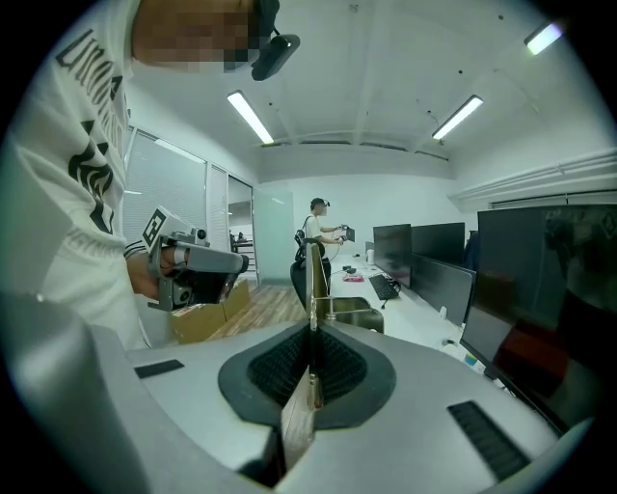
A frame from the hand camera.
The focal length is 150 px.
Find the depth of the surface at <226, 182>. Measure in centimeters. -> Roughly 221.1 centimeters
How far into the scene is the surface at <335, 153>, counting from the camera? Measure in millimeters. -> Roughly 3079 millimeters
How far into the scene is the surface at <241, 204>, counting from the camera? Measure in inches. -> Roughly 124.2 inches
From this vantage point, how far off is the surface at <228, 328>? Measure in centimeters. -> Roughly 163.0 centimeters
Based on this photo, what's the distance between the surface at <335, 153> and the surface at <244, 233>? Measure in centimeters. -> Roughly 287.5 centimeters
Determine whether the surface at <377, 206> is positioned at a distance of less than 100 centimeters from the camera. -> No
